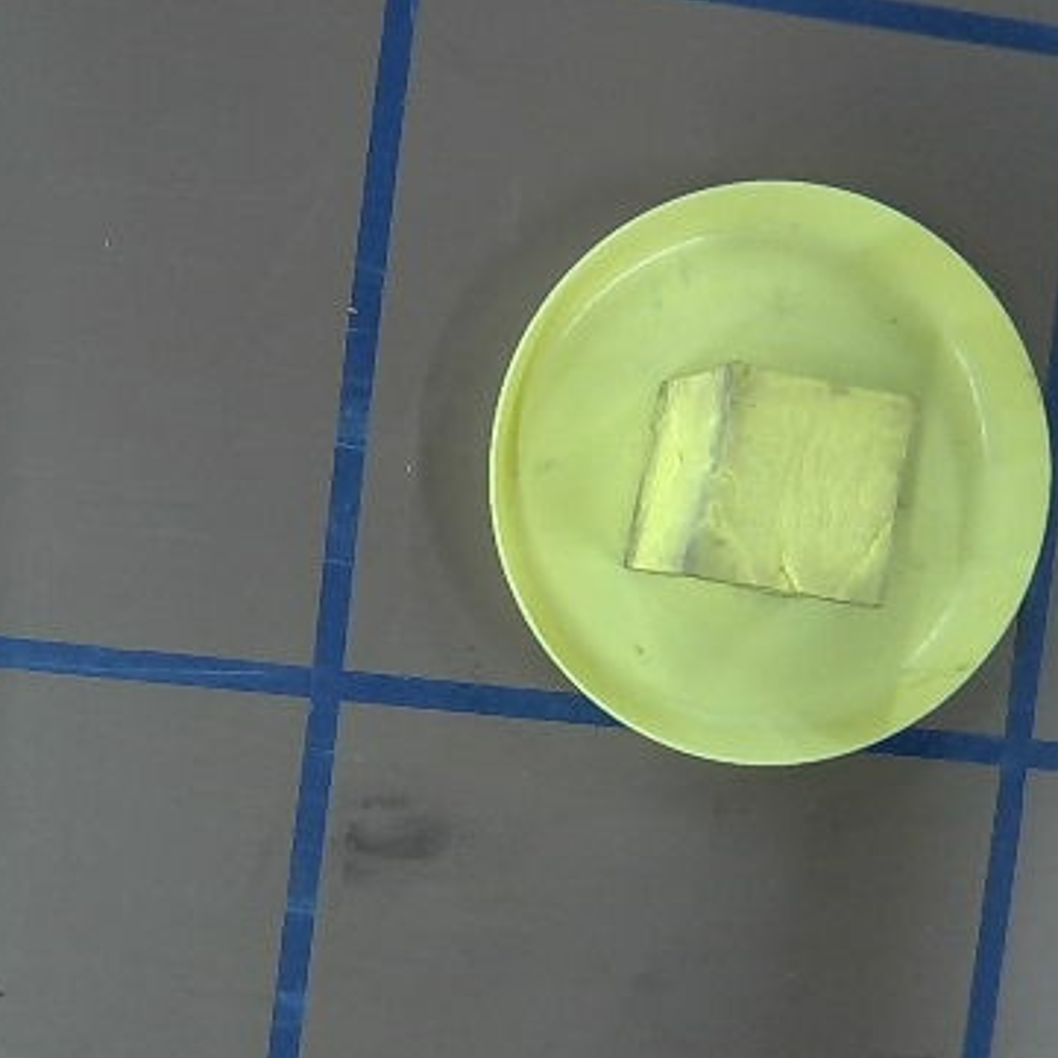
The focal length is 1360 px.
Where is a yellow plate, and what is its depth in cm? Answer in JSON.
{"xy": [798, 276], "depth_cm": 44.2}
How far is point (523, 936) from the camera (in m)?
0.45
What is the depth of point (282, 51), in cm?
42.6
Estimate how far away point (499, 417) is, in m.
0.42
